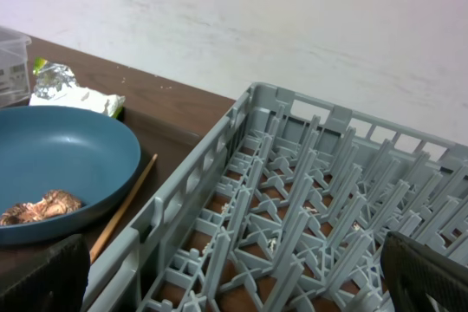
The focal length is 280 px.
The gap between the jaw tips and the large dark blue round plate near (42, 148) is about 357 millimeters.
